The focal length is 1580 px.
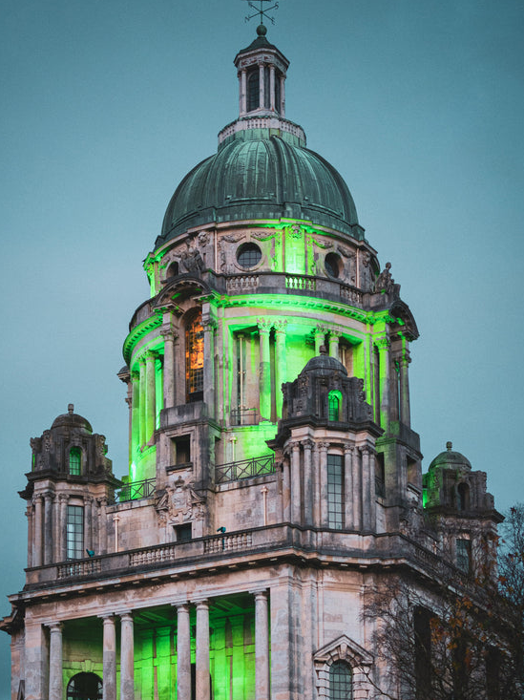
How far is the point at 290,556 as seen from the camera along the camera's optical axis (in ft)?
213

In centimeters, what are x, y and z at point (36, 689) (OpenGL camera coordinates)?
(-998, -1506, -6960)

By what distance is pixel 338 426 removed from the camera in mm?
68475

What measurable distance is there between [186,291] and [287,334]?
213 inches

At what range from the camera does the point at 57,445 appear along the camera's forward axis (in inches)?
2983

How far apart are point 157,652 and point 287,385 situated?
1375 cm

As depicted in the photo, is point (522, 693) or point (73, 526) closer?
point (522, 693)

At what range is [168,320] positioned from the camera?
3081 inches

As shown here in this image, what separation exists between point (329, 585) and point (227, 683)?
7368 mm

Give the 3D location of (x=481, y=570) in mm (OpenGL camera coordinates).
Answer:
(8176, -8211, -58720)

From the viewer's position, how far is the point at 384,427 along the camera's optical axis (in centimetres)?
7762

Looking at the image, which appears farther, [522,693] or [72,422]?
[72,422]

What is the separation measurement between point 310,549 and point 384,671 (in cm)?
586

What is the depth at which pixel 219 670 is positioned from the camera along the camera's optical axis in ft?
230

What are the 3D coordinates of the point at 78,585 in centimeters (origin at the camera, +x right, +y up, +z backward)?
(-814, -1047, -6984)

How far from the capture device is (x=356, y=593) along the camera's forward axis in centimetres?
6670

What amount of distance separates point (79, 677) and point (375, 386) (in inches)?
806

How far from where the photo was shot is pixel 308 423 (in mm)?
68217

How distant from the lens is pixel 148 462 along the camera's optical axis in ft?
258

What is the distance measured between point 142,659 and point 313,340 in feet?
58.7
